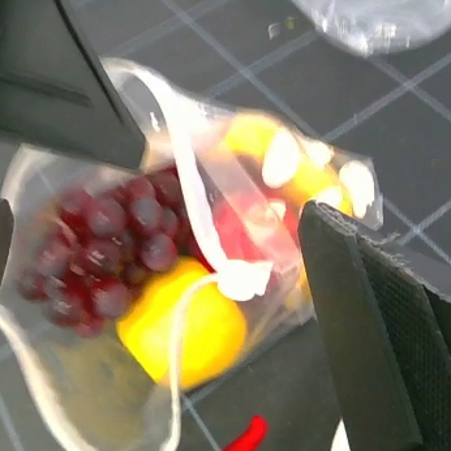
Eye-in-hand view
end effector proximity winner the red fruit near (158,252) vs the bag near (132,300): The red fruit
